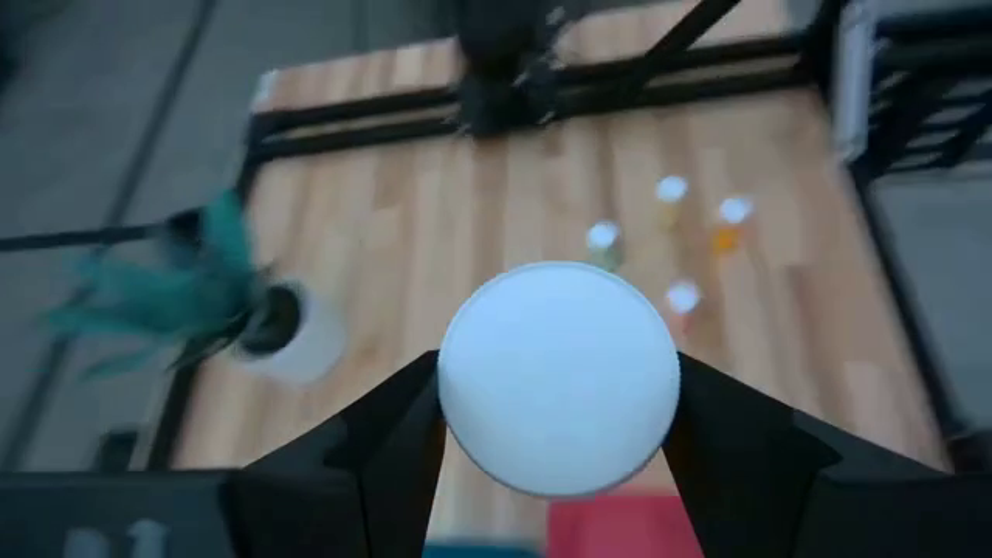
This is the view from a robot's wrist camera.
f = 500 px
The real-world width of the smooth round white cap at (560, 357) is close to 1.7 inches.
